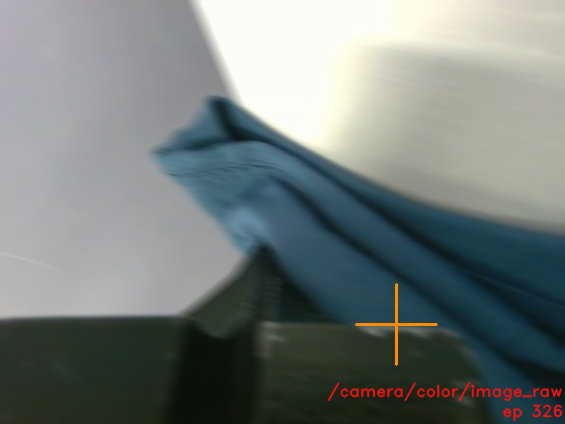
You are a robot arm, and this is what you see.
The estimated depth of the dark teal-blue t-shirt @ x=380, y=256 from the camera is 11 cm.
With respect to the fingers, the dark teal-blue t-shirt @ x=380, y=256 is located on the right.
